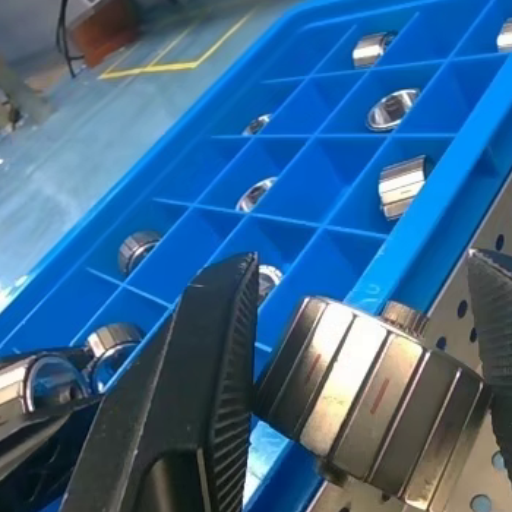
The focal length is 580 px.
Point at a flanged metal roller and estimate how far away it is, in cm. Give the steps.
Pixel: (386, 408)
Edge pixels: (276, 354), (474, 436)
Size in the image = √((474 - 276)² + (436 - 354)²) = 214 px
Real size ≈ 3.4 cm
Distance = focal length · real size / size in the image = 580 · 3.4 / 214 = 9.2 cm
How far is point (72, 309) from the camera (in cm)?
32.4
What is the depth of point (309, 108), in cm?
35.7
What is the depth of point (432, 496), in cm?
8.9
